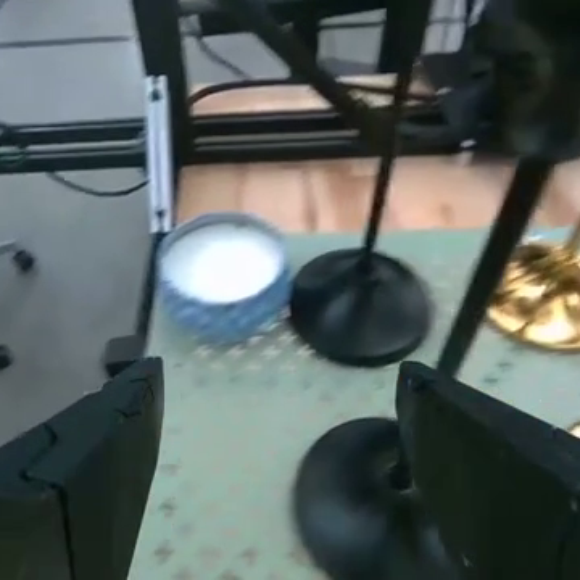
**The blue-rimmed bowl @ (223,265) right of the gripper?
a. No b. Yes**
a

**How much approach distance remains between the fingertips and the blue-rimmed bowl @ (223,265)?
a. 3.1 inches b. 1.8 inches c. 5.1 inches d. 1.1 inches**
c

